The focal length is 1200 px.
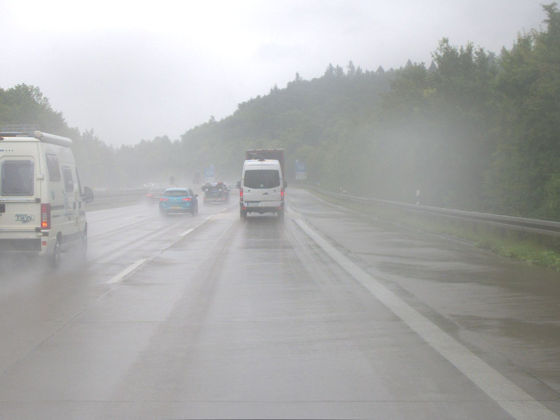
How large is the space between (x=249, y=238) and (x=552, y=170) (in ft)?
52.2

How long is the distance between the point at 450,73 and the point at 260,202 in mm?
21892

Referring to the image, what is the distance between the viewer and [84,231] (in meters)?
23.4

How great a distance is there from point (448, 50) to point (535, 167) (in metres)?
28.8

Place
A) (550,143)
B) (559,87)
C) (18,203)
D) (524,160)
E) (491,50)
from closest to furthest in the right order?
(18,203) → (559,87) → (550,143) → (524,160) → (491,50)

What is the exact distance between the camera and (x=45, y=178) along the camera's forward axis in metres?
20.0

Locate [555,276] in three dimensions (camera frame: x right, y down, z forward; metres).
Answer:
(5.13, 1.23, 22.39)

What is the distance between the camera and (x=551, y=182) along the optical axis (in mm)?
40838

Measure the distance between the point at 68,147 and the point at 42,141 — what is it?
2.62 metres

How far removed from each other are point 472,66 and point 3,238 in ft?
174

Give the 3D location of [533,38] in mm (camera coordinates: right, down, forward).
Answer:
(9488, -6377, 45081)

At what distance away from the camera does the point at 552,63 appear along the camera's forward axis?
37172 millimetres

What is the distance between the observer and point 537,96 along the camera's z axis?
43.0 m

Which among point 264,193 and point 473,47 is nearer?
point 264,193

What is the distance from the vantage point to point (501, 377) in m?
9.91

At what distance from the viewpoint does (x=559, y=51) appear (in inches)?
1444

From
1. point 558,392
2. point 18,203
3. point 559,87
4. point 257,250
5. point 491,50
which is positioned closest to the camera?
point 558,392

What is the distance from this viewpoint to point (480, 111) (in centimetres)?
6868

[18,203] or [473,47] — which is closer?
[18,203]

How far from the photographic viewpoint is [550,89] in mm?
41958

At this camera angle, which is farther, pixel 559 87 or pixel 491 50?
pixel 491 50

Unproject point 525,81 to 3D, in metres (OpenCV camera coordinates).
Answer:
(8.84, -4.61, 43.33)

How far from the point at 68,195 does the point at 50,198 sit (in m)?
1.62
